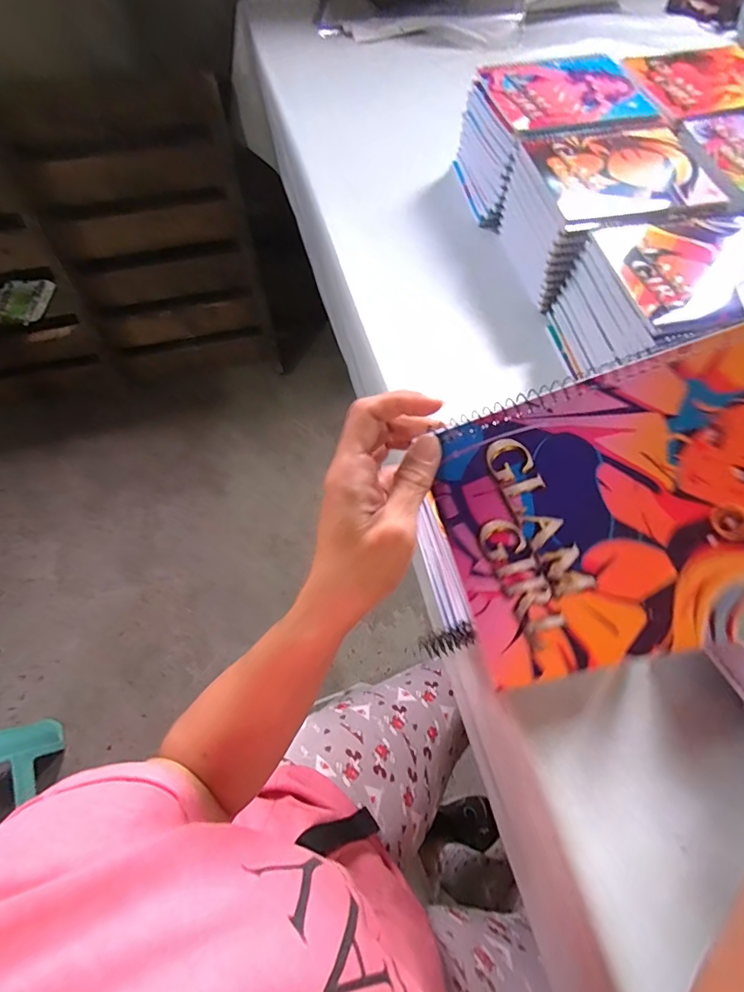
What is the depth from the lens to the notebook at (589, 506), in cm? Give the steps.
Edge pixels: (743, 325), (498, 688)
Real span across the view ≈ 22.5 cm
Span in pixels = √((743 - 498)² + (688 - 325)²) = 438 px
Focal length ≈ 460 px
Depth = focal length × real span / span in pixels = 460 × 22.5 / 438 = 23.6 cm
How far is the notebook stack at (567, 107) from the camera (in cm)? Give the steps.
Edge pixels: (459, 182), (624, 69)
Real span across the view ≈ 27.5 cm
Span in pixels = √((624 - 459)² + (182 - 69)²) = 200 px
Depth = focal length × real span / span in pixels = 460 × 27.5 / 200 = 63.2 cm
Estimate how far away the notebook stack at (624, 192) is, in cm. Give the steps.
Edge pixels: (502, 246), (681, 141)
Real span across the view ≈ 25.8 cm
Span in pixels = √((681 - 502)² + (246 - 141)²) = 208 px
Depth = focal length × real span / span in pixels = 460 × 25.8 / 208 = 57.1 cm
